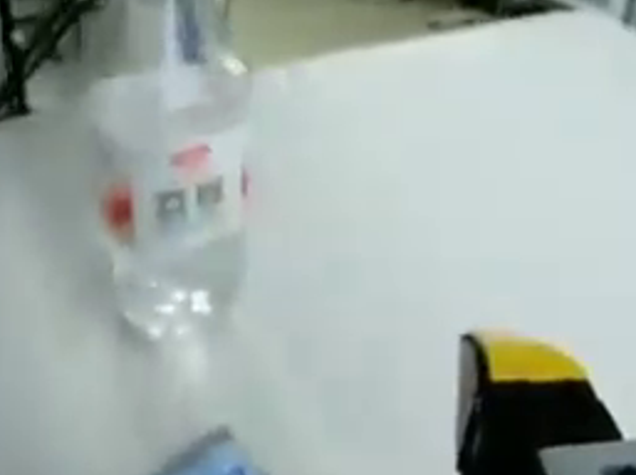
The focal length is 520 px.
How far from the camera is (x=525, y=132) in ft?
1.35

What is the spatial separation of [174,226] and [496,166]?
269 mm

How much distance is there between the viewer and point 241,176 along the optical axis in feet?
0.60

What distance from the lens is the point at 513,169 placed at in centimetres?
37.0

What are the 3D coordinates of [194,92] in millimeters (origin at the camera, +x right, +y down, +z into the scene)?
(-37, -43, 151)

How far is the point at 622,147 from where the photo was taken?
0.41m

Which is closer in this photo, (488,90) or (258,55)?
(488,90)

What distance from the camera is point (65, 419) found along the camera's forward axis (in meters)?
0.19

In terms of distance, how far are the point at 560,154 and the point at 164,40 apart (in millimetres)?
348

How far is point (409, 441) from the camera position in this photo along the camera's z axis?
21.0 cm

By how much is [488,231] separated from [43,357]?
254mm

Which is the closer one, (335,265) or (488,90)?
(335,265)

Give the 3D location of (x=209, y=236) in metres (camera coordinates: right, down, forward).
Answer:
(-0.039, 0.000, 0.186)

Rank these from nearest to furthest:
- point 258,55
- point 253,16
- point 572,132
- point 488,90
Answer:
point 572,132
point 488,90
point 258,55
point 253,16

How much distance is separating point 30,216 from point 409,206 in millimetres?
228

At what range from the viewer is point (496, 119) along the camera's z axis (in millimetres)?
424

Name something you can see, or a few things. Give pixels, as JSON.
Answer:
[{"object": "clear water bottle", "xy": [169, 174]}]

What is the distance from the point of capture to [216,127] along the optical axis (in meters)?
0.16
